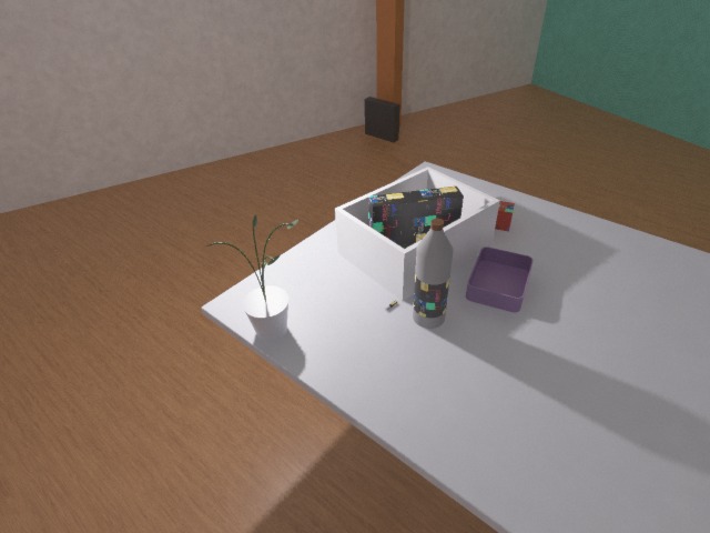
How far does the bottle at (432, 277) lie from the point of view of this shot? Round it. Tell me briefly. I'd say 1.2 meters.
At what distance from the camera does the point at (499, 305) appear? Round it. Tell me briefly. Estimated at 1.3 meters.
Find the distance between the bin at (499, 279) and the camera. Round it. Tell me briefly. It's 1.4 meters away.
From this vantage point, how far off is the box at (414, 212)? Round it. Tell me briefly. It's 1.4 meters away.
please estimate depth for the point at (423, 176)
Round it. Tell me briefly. The point at (423, 176) sits about 1.6 meters away.
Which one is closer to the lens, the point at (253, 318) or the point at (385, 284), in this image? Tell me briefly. The point at (253, 318), it seems.
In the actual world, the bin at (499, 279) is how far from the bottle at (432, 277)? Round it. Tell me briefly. Close to 0.4 meters.
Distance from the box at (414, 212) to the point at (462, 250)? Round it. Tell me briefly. About 0.2 meters, straight-line.
